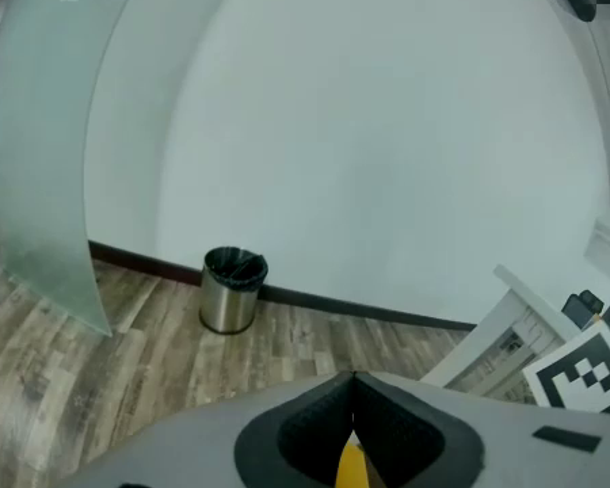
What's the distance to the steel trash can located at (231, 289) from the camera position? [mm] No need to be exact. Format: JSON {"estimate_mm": 723}
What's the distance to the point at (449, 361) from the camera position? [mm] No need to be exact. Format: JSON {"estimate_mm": 323}
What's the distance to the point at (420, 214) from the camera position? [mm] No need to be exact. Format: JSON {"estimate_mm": 940}
